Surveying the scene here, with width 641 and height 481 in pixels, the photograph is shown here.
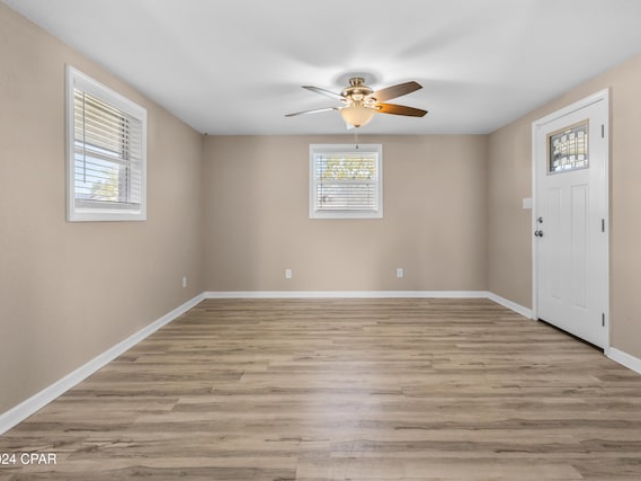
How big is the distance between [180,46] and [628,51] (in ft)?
10.6

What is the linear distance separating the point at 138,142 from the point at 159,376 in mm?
2168

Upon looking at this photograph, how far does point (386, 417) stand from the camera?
1984 mm

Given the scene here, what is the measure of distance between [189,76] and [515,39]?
2540 mm

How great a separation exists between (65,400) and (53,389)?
0.12m

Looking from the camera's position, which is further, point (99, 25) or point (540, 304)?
point (540, 304)

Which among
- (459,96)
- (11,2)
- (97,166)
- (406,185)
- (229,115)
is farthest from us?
(406,185)

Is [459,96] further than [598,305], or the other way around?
[459,96]

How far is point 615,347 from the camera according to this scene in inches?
107

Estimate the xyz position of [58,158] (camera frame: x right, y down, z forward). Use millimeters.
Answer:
(-1722, -541, 2371)

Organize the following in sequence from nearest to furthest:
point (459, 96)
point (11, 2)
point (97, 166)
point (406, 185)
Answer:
point (11, 2) → point (97, 166) → point (459, 96) → point (406, 185)

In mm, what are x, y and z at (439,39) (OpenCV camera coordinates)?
(817, -1367, 2338)

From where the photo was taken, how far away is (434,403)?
2119 mm

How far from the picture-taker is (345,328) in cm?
369

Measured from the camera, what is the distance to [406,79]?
301 cm

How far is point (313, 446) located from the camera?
175 cm

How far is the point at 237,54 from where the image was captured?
261 cm

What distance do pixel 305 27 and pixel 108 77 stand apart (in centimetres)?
177

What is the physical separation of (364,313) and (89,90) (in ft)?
11.2

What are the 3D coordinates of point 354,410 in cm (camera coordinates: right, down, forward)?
(20, 101, 206)

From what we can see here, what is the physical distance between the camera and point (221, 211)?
518 cm

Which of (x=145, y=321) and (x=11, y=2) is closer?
(x=11, y=2)

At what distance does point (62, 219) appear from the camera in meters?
2.42
